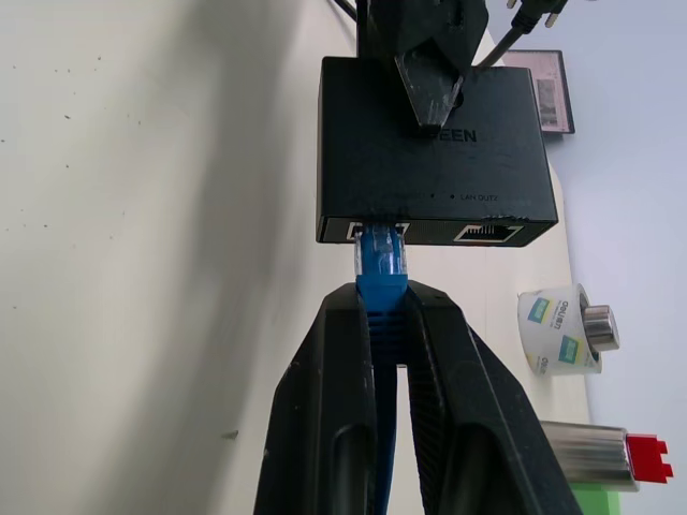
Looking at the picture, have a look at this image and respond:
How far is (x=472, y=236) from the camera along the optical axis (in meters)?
0.11

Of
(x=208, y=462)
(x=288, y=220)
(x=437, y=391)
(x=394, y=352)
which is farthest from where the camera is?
(x=288, y=220)

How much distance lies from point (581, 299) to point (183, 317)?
44.4 centimetres

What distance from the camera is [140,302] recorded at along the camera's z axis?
0.412 ft

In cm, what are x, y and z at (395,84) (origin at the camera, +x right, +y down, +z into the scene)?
(1.4, -4.2, 10.3)

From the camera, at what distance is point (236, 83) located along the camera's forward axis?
187 mm

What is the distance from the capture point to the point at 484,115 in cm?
10.7

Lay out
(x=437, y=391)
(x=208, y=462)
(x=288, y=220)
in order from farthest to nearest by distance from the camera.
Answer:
(x=288, y=220) → (x=208, y=462) → (x=437, y=391)

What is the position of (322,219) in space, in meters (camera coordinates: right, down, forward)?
(-0.003, -0.009, 0.098)

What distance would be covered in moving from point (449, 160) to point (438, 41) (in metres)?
0.03

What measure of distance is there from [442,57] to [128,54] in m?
0.11

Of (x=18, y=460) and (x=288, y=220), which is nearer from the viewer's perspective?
(x=18, y=460)

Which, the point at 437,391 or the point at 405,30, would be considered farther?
the point at 405,30

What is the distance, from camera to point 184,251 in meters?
0.14

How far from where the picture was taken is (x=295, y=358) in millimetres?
73

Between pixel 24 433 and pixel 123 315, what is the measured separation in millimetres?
36

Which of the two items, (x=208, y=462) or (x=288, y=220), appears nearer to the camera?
(x=208, y=462)

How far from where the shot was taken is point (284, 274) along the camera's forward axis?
7.19 inches

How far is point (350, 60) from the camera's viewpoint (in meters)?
0.11

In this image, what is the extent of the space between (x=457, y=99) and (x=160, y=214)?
0.322ft

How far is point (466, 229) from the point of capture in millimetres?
102

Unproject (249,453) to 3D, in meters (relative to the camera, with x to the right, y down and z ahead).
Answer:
(-0.030, 0.067, 0.143)

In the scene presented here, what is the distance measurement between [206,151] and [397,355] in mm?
114
